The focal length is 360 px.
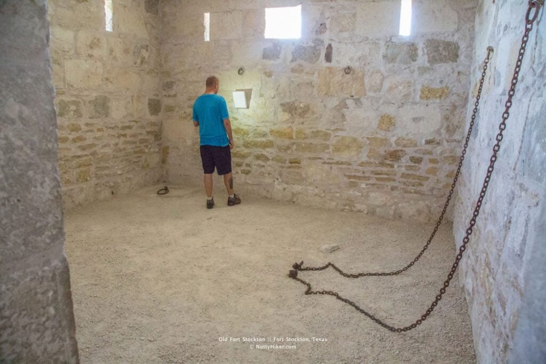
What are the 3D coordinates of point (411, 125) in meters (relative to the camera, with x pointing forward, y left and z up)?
(4.07, -1.57, 0.64)

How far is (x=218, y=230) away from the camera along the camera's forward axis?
379 centimetres

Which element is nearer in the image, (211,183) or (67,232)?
(67,232)

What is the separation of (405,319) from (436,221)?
86.6 inches

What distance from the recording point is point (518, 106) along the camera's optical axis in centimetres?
167

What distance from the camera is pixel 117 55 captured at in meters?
4.58

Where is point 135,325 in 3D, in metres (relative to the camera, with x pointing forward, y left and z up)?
(2.16, 0.83, -0.86)

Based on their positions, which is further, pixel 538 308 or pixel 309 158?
pixel 309 158

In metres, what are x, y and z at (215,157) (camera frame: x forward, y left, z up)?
(4.47, 0.71, 0.31)

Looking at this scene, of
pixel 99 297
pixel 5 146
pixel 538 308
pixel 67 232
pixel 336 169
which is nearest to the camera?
pixel 5 146

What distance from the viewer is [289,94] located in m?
4.51

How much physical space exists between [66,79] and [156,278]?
267cm

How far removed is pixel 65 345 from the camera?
102cm

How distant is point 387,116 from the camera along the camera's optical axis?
4.14 m

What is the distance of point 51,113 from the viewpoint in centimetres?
92

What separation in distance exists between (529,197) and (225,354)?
162 cm

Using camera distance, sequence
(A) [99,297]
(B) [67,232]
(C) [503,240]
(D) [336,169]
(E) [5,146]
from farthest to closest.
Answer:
1. (D) [336,169]
2. (B) [67,232]
3. (A) [99,297]
4. (C) [503,240]
5. (E) [5,146]

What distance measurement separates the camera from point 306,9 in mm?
4273

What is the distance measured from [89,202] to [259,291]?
9.55 ft

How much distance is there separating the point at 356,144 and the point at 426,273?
72.3 inches

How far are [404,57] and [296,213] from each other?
2.16m

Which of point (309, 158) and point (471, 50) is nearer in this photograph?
point (471, 50)

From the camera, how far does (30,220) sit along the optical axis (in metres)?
0.90
